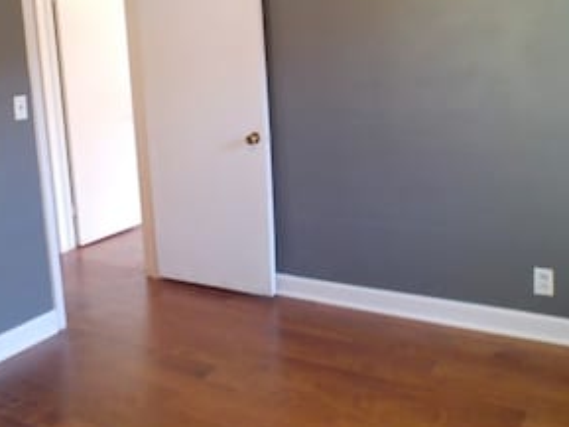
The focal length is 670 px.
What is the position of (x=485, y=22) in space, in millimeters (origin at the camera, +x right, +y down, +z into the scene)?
(853, -829, 2935)

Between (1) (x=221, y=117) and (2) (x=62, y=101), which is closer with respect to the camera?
(1) (x=221, y=117)

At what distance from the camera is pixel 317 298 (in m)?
3.66

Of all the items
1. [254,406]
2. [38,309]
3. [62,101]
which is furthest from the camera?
[62,101]

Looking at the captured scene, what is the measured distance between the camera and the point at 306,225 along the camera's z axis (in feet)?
11.8

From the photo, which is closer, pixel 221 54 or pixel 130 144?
pixel 221 54

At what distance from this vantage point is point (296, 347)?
10.4 feet

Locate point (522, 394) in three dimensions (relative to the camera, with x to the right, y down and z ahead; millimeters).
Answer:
(879, 669, 2754)

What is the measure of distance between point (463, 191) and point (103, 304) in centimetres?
201

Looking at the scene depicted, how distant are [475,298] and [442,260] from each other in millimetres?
217

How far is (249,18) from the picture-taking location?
3.33m

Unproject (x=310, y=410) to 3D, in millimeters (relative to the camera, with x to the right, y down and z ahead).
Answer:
(82, 736, 2658)

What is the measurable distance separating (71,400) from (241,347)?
810 millimetres

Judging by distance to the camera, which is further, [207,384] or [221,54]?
[221,54]

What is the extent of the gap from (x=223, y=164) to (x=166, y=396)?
1331 mm

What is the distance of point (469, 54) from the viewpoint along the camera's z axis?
9.84 ft

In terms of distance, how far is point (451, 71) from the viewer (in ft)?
10.0

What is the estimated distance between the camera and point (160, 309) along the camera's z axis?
363 cm

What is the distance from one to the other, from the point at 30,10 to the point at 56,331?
1603 millimetres

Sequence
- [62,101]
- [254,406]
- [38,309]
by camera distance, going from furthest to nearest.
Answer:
1. [62,101]
2. [38,309]
3. [254,406]

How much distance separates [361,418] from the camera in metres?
2.61

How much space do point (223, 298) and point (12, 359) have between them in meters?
1.18

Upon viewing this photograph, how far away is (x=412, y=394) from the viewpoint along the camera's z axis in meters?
2.77
